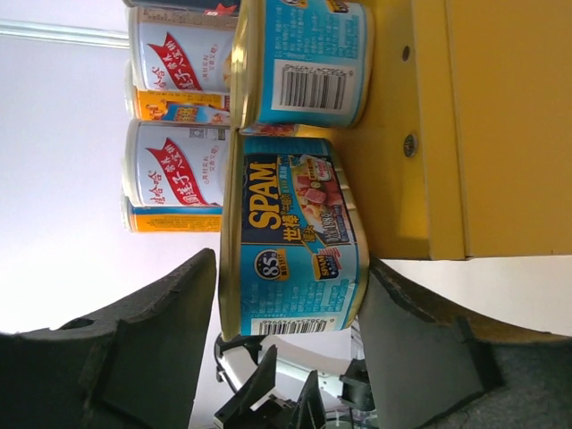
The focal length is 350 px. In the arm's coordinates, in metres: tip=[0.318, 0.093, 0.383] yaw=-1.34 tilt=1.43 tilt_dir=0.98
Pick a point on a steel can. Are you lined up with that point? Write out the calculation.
Steel can: at (295, 258)
Where the gripper would land, going straight down: (354, 250)
Offset right in the picture ~ 0.029 m (measured in the arm's xy plane; from this camera angle, the point appears left of the landing spot)
Offset up in the picture ~ 0.005 m (measured in the arm's xy plane; from this camera angle, the point appears below the landing spot)
Picture right, in the arm's axes = (cos(yaw), sin(yaw)) = (cos(-1.34), sin(-1.34)) = (0.229, -0.973)
Picture up, in the arm's axes = (-sin(yaw), cos(yaw)) = (0.973, 0.229)
Move = offset right * picture right + offset up * picture up = 0.029 * (0.229, -0.973) + 0.005 * (0.973, 0.229) = (0.012, -0.027) m
Goal = tip + move = (0.318, 0.093) + (0.012, -0.027) = (0.330, 0.066) m
Length of the move = sqrt(0.012**2 + (-0.027)**2) = 0.030 m
Lined up (within 0.02 m)? 0.030 >= 0.02, so no
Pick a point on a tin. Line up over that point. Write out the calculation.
Tin: at (173, 163)
Where the gripper would land, going straight down: (354, 250)
Offset right in the picture ~ -0.109 m
Offset up in the picture ~ 0.044 m
Picture right, in the arm's axes = (cos(yaw), sin(yaw)) = (cos(-1.34), sin(-1.34)) = (0.229, -0.973)
Picture up, in the arm's axes = (-sin(yaw), cos(yaw)) = (0.973, 0.229)
Move = offset right * picture right + offset up * picture up = -0.109 * (0.229, -0.973) + 0.044 * (0.973, 0.229) = (0.018, 0.116) m
Goal = tip + move = (0.318, 0.093) + (0.018, 0.116) = (0.336, 0.209) m
Length of the move = sqrt(0.018**2 + 0.116**2) = 0.117 m
Already lined up (within 0.02 m)? 0.117 >= 0.02, so no
